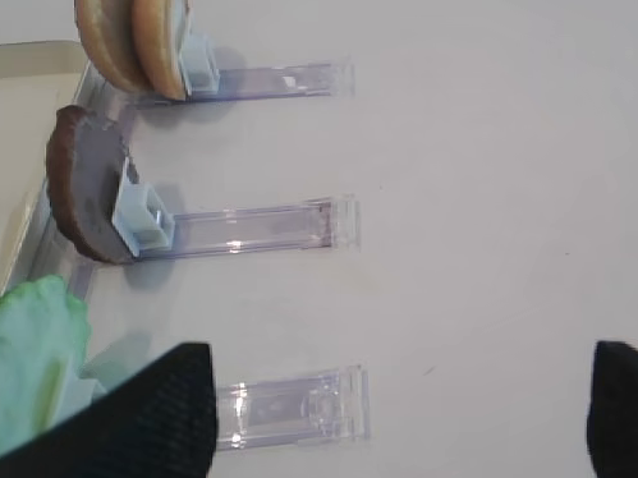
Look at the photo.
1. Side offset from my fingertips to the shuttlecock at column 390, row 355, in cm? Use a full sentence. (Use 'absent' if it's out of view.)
absent
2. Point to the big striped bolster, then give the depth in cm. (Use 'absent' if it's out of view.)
absent
3. whats the distance gripper tips -> the lettuce
(Unit: cm) Use a full sentence. (Use 'absent' if it's out of view.)
Measured from the fingertips, the lettuce is 23.2 cm away.
